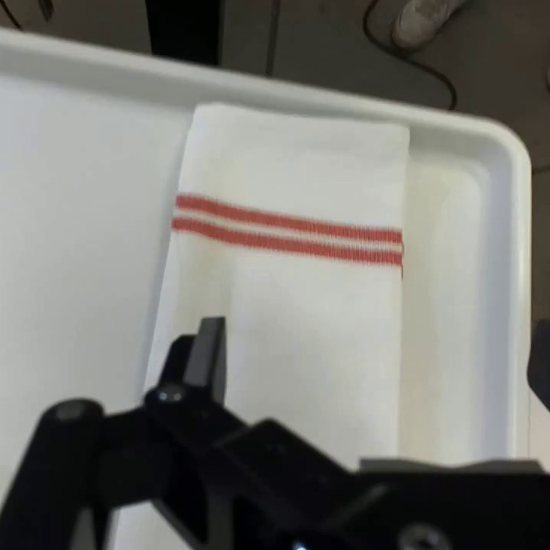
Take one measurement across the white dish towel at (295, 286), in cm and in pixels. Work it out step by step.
Real size ≈ 13.9 cm
Edges: (164, 272), (401, 299)
Size in pixels = √((401 - 164)² + (299 - 272)²) = 239 px
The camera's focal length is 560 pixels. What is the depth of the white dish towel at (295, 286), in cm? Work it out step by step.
Depth = focal length · real size / size in pixels = 560 · 13.9 / 239 = 32.6 cm
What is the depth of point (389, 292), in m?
0.332
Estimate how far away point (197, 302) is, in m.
0.321
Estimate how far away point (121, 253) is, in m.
0.338
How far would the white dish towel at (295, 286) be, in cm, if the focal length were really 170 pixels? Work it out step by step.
Depth = focal length · real size / size in pixels = 170 · 13.9 / 239 = 9.9 cm
